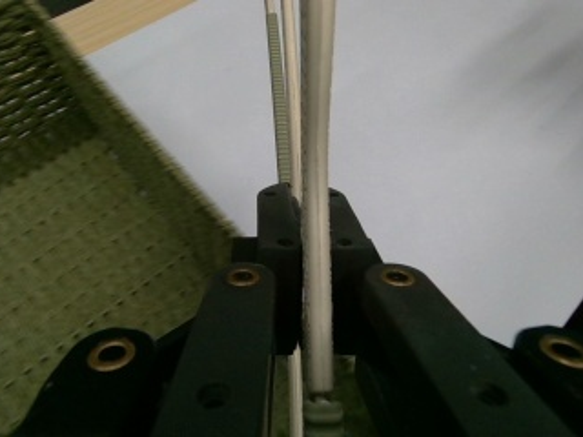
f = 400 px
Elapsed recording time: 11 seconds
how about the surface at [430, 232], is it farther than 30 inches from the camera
No
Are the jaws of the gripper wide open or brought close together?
Brought close together
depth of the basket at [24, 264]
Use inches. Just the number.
11.7
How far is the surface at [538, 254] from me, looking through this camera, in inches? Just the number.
14.0
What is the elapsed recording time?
11 seconds
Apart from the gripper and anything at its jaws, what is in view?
Green woven basket, white surface, light wooden edge
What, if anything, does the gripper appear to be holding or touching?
Thin, pale, rod-like pieces run along the gripper's jaws, although it is unclear whether they are being gripped.
